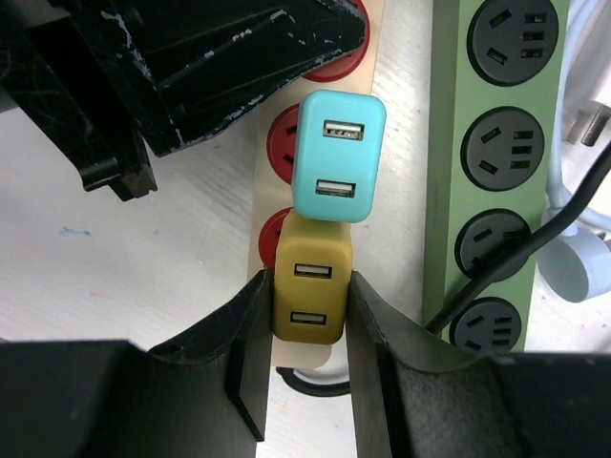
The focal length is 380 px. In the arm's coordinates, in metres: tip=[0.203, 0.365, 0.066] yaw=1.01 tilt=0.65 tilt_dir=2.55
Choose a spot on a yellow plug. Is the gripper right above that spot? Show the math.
Yellow plug: pixel (315, 248)
Where the gripper would land: (308, 244)
Gap right in the image ≈ 0.001 m
Gap up in the image ≈ 0.019 m
Image right, in the arm's axes = (cos(yaw), sin(yaw)) = (cos(1.01), sin(1.01)) = (0.532, 0.847)
Image up, in the arm's axes = (-sin(yaw), cos(yaw)) = (-0.847, 0.532)
Move = gap right × image right + gap up × image up = 0.001 × (0.532, 0.847) + 0.019 × (-0.847, 0.532) = (-0.016, 0.011) m
Goal = tip + move = (0.203, 0.365) + (-0.016, 0.011) = (0.187, 0.376) m
Distance to move = √((-0.016)² + 0.011²) = 0.019 m
Lined up (within 0.02 m)? 0.019 < 0.02, so yes
